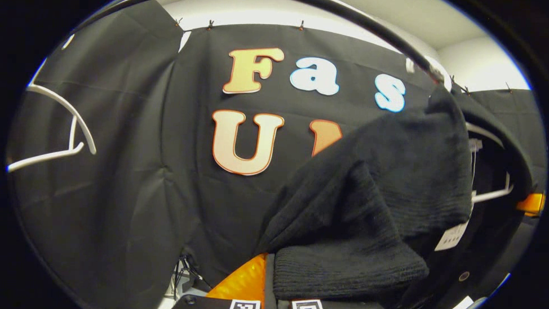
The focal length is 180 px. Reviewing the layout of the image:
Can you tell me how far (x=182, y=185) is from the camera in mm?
813

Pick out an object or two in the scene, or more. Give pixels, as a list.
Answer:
- black knit garment (385, 189)
- empty white hanger (58, 132)
- paper tag (451, 236)

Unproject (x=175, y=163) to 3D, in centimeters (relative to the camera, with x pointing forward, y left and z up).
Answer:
(79.6, 49.3, -4.3)

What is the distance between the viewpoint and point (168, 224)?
29.55 inches

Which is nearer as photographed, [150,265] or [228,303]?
[228,303]

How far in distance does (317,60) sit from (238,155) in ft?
2.195

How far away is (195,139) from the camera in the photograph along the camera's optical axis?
0.829 m

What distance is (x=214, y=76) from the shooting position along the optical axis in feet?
2.663

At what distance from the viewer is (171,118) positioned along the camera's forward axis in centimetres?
78.6

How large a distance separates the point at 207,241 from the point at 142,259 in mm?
402

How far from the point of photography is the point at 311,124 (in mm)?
765

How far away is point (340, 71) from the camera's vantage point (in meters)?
0.786

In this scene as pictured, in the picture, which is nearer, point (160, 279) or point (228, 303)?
point (228, 303)

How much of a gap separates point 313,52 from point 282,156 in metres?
0.661

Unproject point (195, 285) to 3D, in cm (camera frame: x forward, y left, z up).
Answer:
(87.6, 58.8, -105.8)

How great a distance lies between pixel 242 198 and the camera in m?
0.805

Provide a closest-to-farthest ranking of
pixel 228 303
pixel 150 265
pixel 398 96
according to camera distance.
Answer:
pixel 228 303 → pixel 150 265 → pixel 398 96

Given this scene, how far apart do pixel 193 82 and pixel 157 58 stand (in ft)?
0.921
